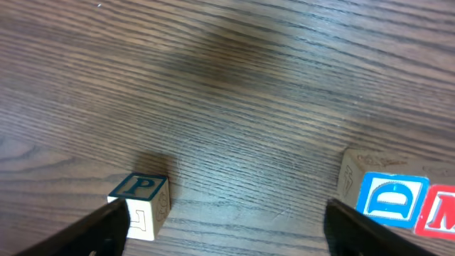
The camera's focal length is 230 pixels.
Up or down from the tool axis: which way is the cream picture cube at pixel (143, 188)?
down
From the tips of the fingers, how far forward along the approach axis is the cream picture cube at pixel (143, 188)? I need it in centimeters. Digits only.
4.9
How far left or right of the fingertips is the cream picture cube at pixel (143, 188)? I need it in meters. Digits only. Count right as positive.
-0.055
